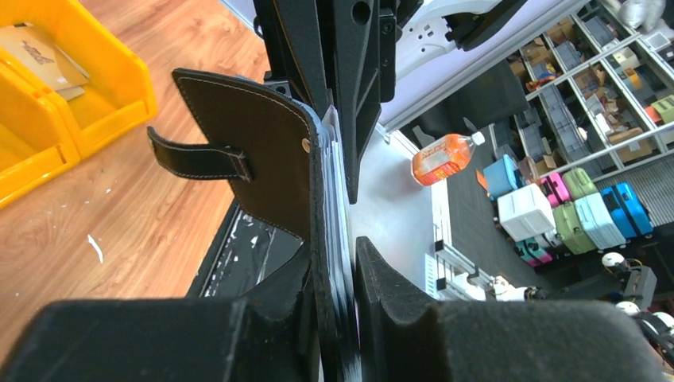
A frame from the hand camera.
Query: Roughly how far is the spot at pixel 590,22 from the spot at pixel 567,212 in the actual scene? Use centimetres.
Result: around 321cm
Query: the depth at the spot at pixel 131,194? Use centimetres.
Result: around 42cm
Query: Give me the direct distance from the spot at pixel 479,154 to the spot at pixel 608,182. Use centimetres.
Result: around 145cm
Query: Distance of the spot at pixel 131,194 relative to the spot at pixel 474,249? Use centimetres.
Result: around 311cm
